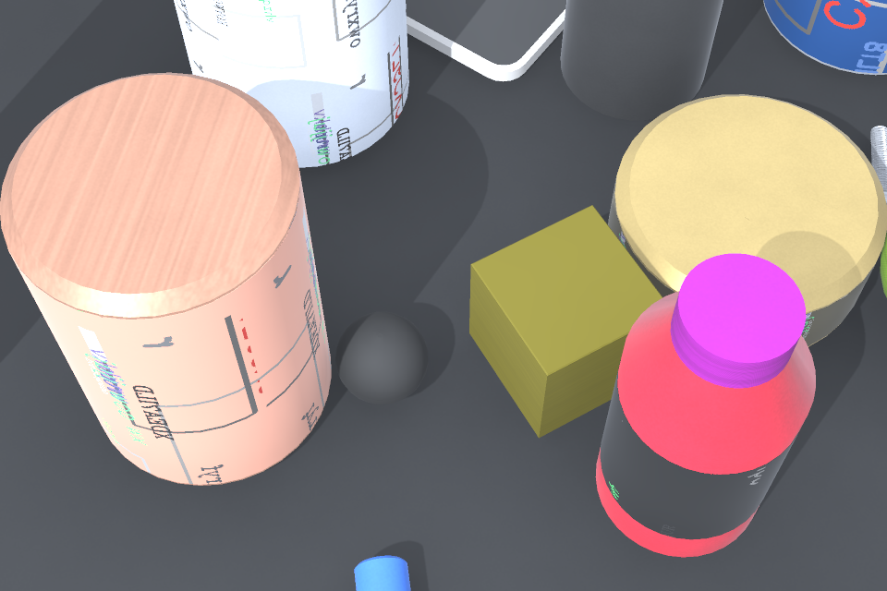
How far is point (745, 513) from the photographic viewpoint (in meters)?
0.373

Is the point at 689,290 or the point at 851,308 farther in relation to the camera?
the point at 851,308

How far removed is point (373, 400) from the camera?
403 mm

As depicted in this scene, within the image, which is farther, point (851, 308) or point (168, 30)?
point (168, 30)

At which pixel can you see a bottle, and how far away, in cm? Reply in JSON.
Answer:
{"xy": [706, 406], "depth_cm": 32.3}

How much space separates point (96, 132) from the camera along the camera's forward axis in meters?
0.334

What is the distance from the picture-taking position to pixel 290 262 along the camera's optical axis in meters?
0.334

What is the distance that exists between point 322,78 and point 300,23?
1.05 inches

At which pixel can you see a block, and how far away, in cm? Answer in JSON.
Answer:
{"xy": [558, 316], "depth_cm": 38.4}

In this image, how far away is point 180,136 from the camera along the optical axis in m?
0.334

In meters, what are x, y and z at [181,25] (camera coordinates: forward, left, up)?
(0.428, 0.084, 0.087)

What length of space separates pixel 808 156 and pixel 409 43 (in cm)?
15.4

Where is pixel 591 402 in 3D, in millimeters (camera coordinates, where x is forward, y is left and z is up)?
(410, -46, -33)

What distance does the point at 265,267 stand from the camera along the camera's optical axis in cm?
32.1

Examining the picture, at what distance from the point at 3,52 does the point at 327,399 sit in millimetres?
190

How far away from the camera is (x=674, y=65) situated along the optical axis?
449 millimetres

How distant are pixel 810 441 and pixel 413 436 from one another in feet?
0.402

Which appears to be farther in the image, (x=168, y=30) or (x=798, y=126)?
(x=168, y=30)

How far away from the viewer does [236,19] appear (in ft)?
1.299
